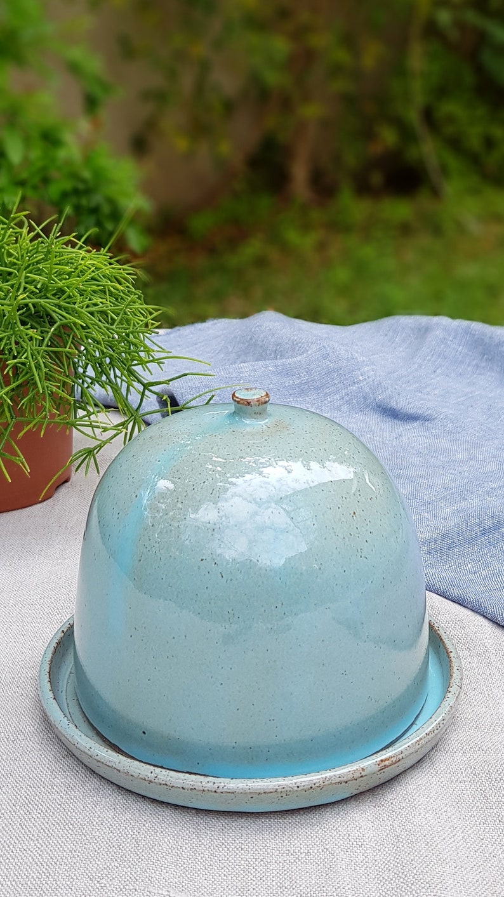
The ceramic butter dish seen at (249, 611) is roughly 0.16 m across.
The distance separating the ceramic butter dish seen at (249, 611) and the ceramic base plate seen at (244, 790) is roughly 0.07 m.
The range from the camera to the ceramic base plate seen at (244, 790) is 0.54 m.
